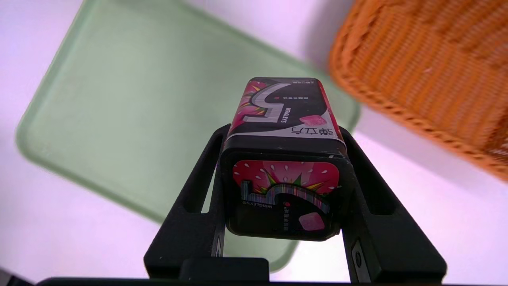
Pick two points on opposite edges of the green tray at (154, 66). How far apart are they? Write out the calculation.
Physical size: about 26.7 cm
Edge pixels: (142, 213), (234, 30)
Size in the image = sqrt((234 - 142)^2 + (213 - 30)^2) = 205 px
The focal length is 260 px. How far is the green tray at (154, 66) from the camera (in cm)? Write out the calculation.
Depth = focal length * physical size / size in the image = 260 * 26.7 / 205 = 33.9 cm
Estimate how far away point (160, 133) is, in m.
0.33
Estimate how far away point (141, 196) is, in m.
0.33
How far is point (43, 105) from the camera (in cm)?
32.7
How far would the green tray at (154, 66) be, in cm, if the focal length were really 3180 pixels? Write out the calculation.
Depth = focal length * physical size / size in the image = 3180 * 26.7 / 205 = 414.2 cm
